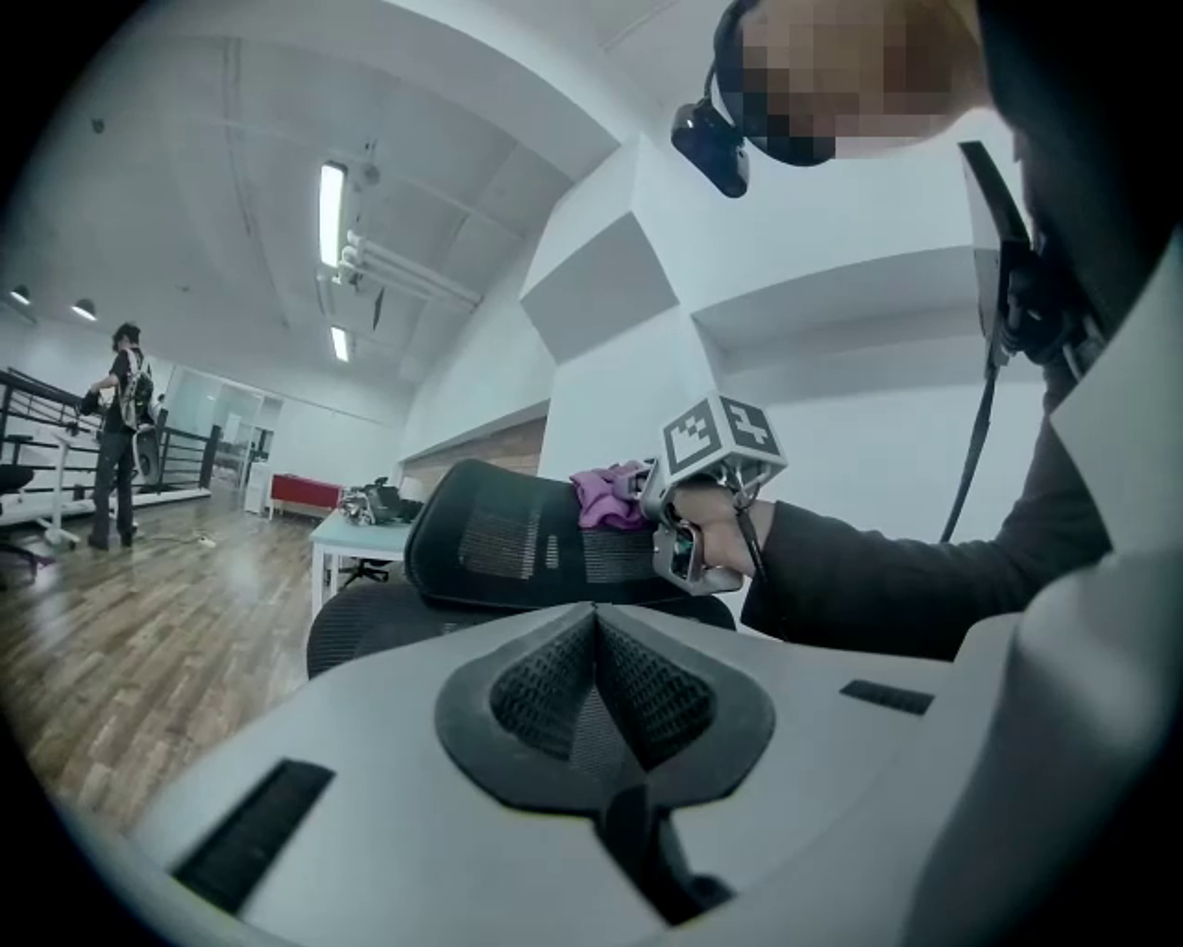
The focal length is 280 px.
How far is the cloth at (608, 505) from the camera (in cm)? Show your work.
Actual size ≈ 7.6 cm
Edges: (608, 469), (609, 526)
Size in pixels = √((609 - 608)² + (526 - 469)²) = 57 px
Depth = focal length × actual size / size in pixels = 280 × 7.6 / 57 = 37.3 cm
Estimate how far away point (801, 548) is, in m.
0.181
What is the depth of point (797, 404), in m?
0.481
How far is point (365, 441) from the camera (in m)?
3.805
